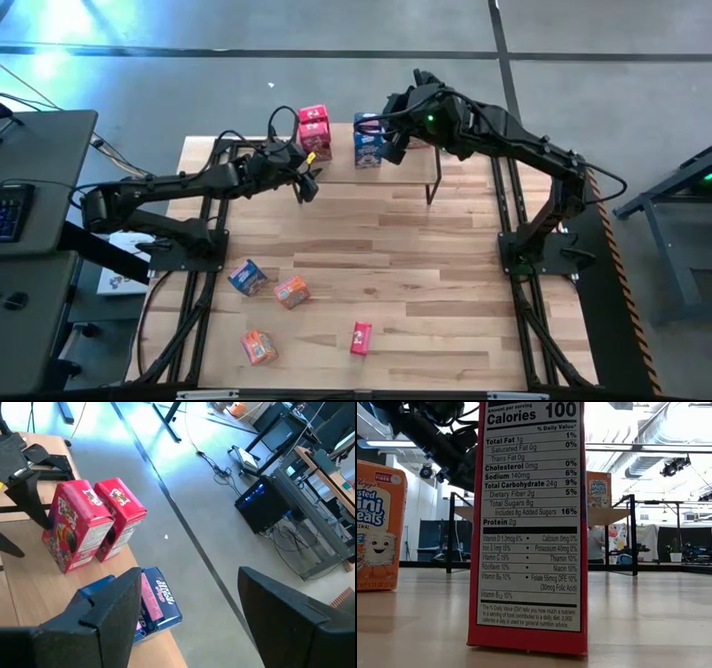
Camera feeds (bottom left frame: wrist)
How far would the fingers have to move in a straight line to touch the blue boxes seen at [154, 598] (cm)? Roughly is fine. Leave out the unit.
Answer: 17
